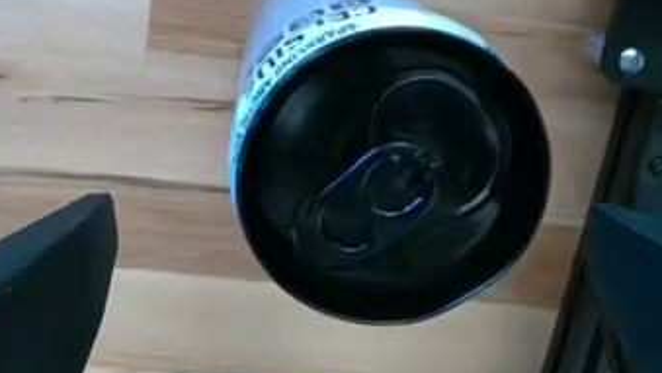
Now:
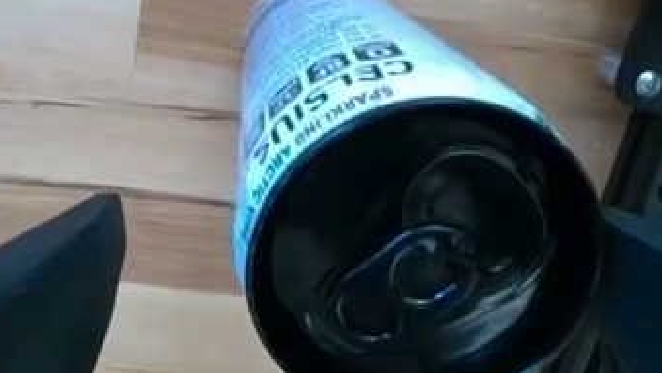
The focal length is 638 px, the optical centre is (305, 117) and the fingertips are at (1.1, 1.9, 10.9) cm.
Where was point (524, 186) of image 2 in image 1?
[475, 105]
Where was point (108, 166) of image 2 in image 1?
[125, 157]
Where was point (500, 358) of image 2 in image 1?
[466, 270]
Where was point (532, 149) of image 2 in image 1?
[485, 75]
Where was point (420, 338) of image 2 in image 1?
[394, 251]
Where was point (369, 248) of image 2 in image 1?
[343, 164]
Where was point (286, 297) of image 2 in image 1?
[272, 214]
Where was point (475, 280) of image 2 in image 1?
[437, 193]
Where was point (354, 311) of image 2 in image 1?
[333, 224]
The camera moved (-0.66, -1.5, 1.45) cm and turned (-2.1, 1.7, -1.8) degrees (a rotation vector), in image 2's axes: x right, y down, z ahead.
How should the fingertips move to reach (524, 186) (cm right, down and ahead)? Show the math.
Same point in image 1: (475, 105)
Lens distortion: small
With the camera's turn undone = (475, 105) rotated by (2.1, -1.7, 1.8) degrees = (456, 87)
Shift in y = 87 - 186 = -99 px
Pixels from centre = 87 - 117 = -30 px
Depth = (focal length * move down - pixels from centre * move ahead) / shift = (638 * (-1.5) - (-30) * 1.45) / (-99) = (-957 - (-43.5)) / (-99) = -913.5 / (-99) = 9.2 cm
Right of the camera = (x - centre x) * depth / focal length = (524 - 305) * 9.2 / 638 = 3.2 cm
Down from the camera = (y - centre y) * depth / focal length = (186 - 117) * 9.2 / 638 = 1.0 cm
Offset = (right, down, depth) - fingertips = (3.2, 1.0, 9.2) - (1.1, 1.9, 10.9) = (2.1, -0.9, -1.7) cm
Would closing now pinch that exact spot? maybe
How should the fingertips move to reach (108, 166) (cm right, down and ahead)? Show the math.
Same point in image 1: (125, 157)
Lens distortion: small
With the camera's turn undone = (125, 157) rotated by (2.1, -1.7, 1.8) degrees = (104, 128)
Shift in y = 128 - 166 = -38 px
Pixels from centre = 128 - 117 = 11 px
Depth = (focal length * move down - pixels from centre * move ahead) / shift = (638 * (-1.5) - 11 * 1.45) / (-38) = (-957 - 15.95) / (-38) = -972.95 / (-38) = 25.6 cm
Right of the camera = (x - centre x) * depth / focal length = (108 - 305) * 25.6 / 638 = -7.9 cm
Down from the camera = (y - centre y) * depth / focal length = (166 - 117) * 25.6 / 638 = 2.0 cm
Offset = (right, down, depth) - fingertips = (-7.9, 2.0, 25.6) - (1.1, 1.9, 10.9) = (-9.0, 0.1, 14.7) cm
Would closing now pinch that exact spot? no
